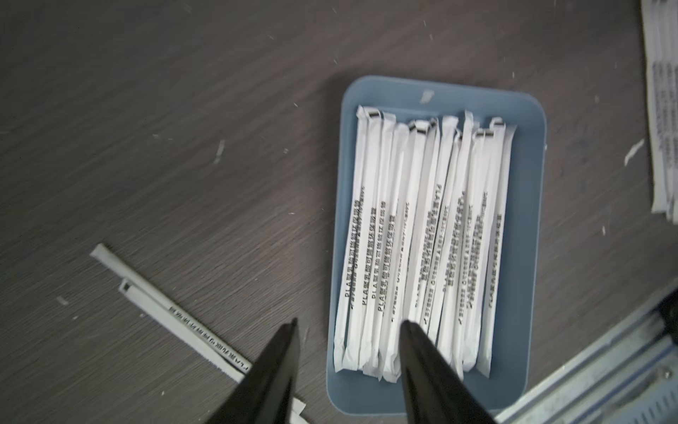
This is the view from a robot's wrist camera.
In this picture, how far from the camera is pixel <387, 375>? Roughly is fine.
9 inches
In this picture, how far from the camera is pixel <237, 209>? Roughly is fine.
9 inches
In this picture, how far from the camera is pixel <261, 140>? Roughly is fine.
9 inches
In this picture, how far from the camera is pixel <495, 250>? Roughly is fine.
9 inches
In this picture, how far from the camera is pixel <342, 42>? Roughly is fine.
9 inches
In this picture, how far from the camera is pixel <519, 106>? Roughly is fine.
9 inches
